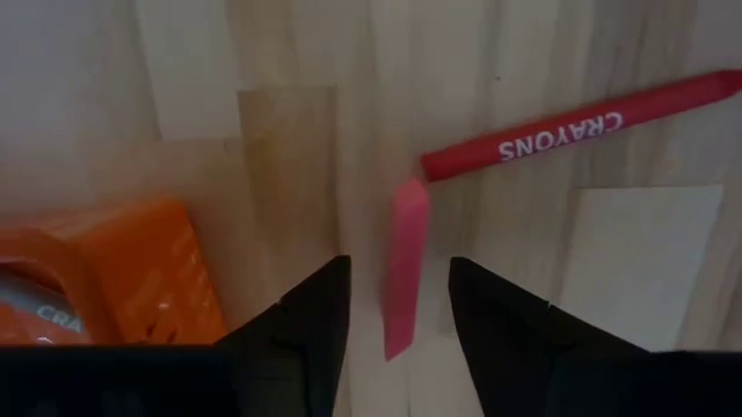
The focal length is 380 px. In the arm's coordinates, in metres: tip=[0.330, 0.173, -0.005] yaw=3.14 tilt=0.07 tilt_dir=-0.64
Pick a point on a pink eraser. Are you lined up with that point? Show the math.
Pink eraser: pixel (405, 266)
Going straight down, the gripper lands at: (407, 268)
Gap right in the image: about -0.001 m
Gap up in the image: about 0.000 m
Image right, in the arm's axes = (cos(yaw), sin(yaw)) = (cos(3.14), sin(3.14)) = (-1.000, 0.002)
Image up, in the arm's axes = (-sin(yaw), cos(yaw)) = (-0.002, -1.000)
Move = gap right * image right + gap up * image up = -0.001 * (-1.000, 0.002) + 0.000 * (-0.002, -1.000) = (0.001, 0.000) m
Goal = tip + move = (0.330, 0.173) + (0.001, 0.000) = (0.331, 0.173) m
Distance to move = sqrt(0.001^2 + 0.000^2) = 0.001 m
Lined up (within 0.02 m)? 0.001 < 0.02, so yes
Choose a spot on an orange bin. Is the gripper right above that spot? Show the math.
Orange bin: pixel (110, 272)
Going straight down, the gripper lands at: (407, 268)
Gap right in the image: about -0.057 m
Gap up in the image: about 0.019 m
Image right, in the arm's axes = (cos(yaw), sin(yaw)) = (cos(3.14), sin(3.14)) = (-1.000, 0.002)
Image up, in the arm's axes = (-sin(yaw), cos(yaw)) = (-0.002, -1.000)
Move = gap right * image right + gap up * image up = -0.057 * (-1.000, 0.002) + 0.019 * (-0.002, -1.000) = (0.057, -0.019) m
Goal = tip + move = (0.330, 0.173) + (0.057, -0.019) = (0.387, 0.154) m
Distance to move = sqrt(0.057^2 + (-0.019)^2) = 0.060 m
Lined up (within 0.02 m)? 0.060 >= 0.02, so no
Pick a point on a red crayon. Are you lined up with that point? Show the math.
Red crayon: pixel (580, 123)
Going straight down, the gripper lands at: (407, 268)
Gap right in the image: about 0.045 m
Gap up in the image: about 0.043 m
Image right, in the arm's axes = (cos(yaw), sin(yaw)) = (cos(3.14), sin(3.14)) = (-1.000, 0.002)
Image up, in the arm's axes = (-sin(yaw), cos(yaw)) = (-0.002, -1.000)
Move = gap right * image right + gap up * image up = 0.045 * (-1.000, 0.002) + 0.043 * (-0.002, -1.000) = (-0.045, -0.043) m
Goal = tip + move = (0.330, 0.173) + (-0.045, -0.043) = (0.285, 0.130) m
Distance to move = sqrt((-0.045)^2 + (-0.043)^2) = 0.062 m
Lined up (within 0.02 m)? 0.062 >= 0.02, so no
